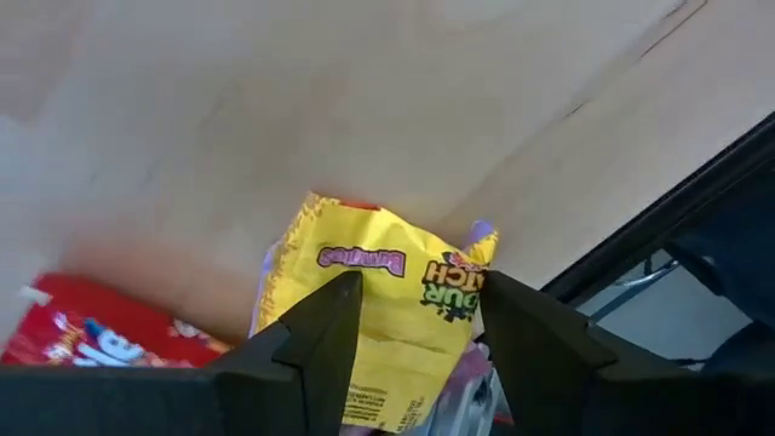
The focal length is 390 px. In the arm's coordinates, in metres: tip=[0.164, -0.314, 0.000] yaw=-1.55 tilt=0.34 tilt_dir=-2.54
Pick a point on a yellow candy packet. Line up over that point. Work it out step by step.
Yellow candy packet: at (424, 276)
Where the gripper would land: (426, 289)
Offset right in the image ≈ -0.001 m
Offset up in the image ≈ 0.007 m
Image right, in the arm's axes = (cos(yaw), sin(yaw)) = (cos(-1.55), sin(-1.55)) = (0.021, -1.000)
Image up, in the arm's axes = (-sin(yaw), cos(yaw)) = (1.000, 0.021)
Move = offset right × image right + offset up × image up = -0.001 × (0.021, -1.000) + 0.007 × (1.000, 0.021) = (0.007, 0.001) m
Target = tip + move = (0.164, -0.314) + (0.007, 0.001) = (0.171, -0.313) m
Length of the move = √(0.007² + 0.001²) = 0.007 m
Lined up already (within 0.02 m)? 0.007 < 0.02, so yes
